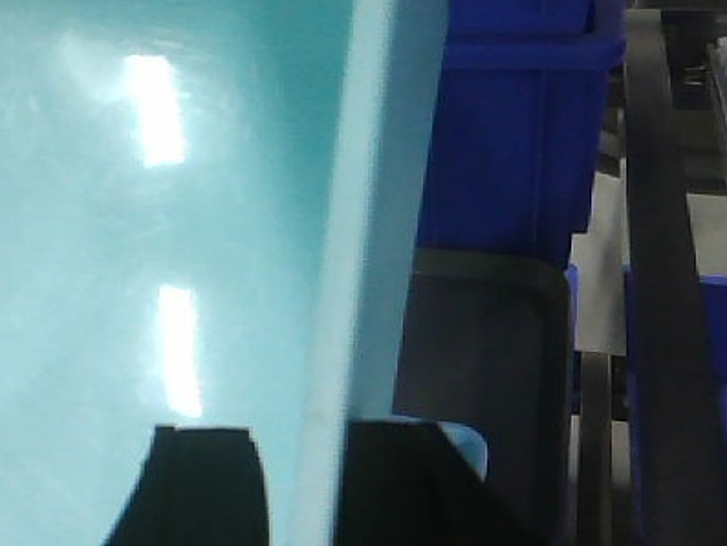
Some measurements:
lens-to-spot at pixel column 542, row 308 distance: 60 cm
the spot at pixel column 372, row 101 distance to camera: 13 cm
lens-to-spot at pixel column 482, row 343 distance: 58 cm
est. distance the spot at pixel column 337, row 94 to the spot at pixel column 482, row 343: 37 cm
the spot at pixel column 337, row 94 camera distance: 23 cm
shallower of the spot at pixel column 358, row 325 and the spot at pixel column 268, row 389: the spot at pixel column 358, row 325
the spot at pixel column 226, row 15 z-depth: 23 cm
